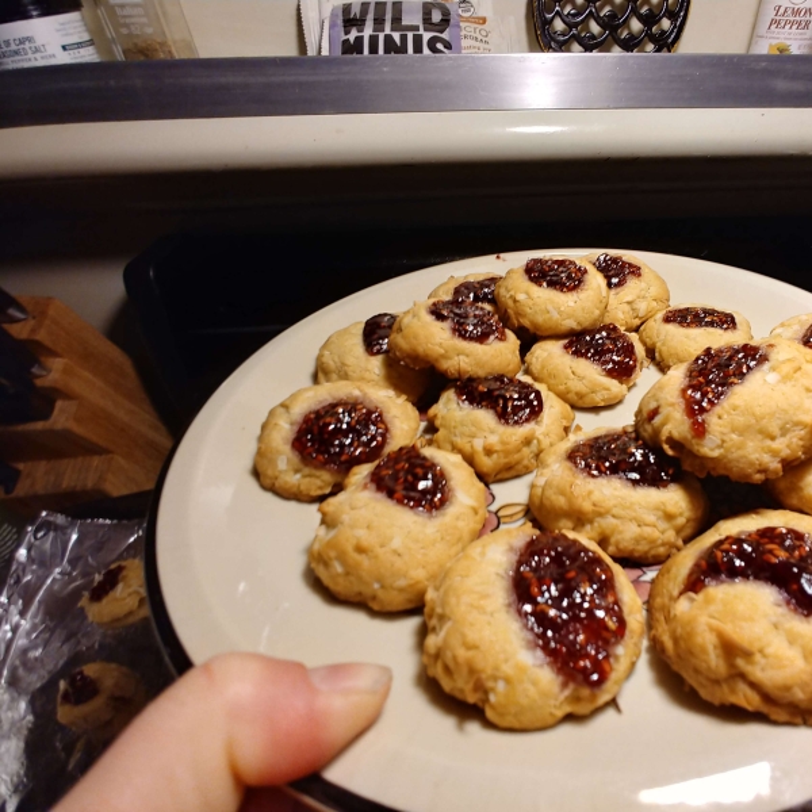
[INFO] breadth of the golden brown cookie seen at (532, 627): 4.8 cm
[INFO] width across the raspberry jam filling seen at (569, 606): 2.2 cm
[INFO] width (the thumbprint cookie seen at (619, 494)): 4.5 cm
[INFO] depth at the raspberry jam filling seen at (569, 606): 18.9 cm
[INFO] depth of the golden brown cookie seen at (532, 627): 18.8 cm
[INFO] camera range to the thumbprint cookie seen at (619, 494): 21.5 cm
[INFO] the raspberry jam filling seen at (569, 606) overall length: 3.8 cm
